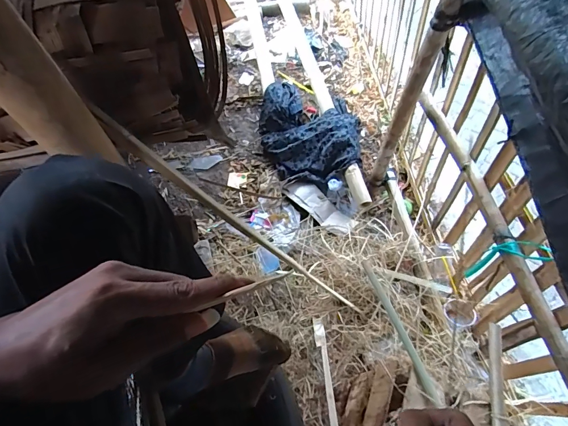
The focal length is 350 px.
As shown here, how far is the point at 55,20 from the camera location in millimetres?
495

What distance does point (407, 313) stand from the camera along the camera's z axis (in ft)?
3.453

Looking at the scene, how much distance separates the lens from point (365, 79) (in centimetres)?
166.3

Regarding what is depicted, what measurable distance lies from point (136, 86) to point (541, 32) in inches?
23.74

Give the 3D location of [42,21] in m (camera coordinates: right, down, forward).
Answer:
(-0.338, -0.268, 0.494)

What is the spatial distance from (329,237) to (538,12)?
860 mm

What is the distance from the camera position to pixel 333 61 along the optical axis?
1.732 meters

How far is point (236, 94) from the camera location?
5.332ft

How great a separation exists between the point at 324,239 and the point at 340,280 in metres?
0.179

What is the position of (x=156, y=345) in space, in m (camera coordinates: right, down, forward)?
(-0.076, 0.079, 0.212)

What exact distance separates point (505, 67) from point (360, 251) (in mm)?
654

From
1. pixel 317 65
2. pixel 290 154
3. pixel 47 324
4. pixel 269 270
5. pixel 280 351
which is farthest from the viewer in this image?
pixel 317 65

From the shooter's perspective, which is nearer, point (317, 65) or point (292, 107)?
point (292, 107)

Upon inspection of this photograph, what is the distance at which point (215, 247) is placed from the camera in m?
1.239

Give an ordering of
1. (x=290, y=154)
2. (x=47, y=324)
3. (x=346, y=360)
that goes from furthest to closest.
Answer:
(x=290, y=154) → (x=346, y=360) → (x=47, y=324)

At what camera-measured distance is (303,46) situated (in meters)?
1.779

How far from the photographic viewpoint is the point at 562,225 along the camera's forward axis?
546 mm

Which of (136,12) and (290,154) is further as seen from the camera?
(290,154)

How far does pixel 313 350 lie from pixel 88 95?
2.769ft

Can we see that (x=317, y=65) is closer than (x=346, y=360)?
No

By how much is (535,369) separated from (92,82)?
1060 millimetres

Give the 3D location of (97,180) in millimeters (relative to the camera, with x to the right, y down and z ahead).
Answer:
(-133, -23, 253)

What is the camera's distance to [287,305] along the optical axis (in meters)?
1.116
